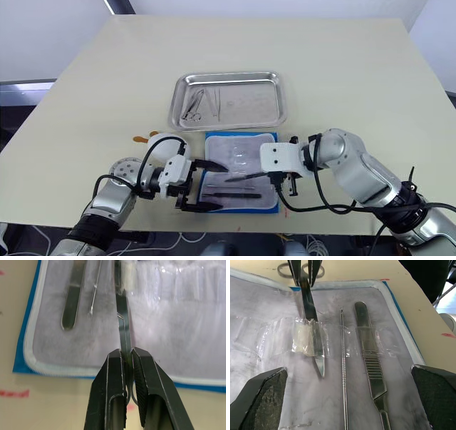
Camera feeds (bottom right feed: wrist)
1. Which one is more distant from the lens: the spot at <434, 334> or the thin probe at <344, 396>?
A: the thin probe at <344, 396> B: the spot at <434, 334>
B: the spot at <434, 334>
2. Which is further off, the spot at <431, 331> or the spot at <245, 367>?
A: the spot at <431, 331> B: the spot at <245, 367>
A: the spot at <431, 331>
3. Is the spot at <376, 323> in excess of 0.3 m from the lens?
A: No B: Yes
A: No
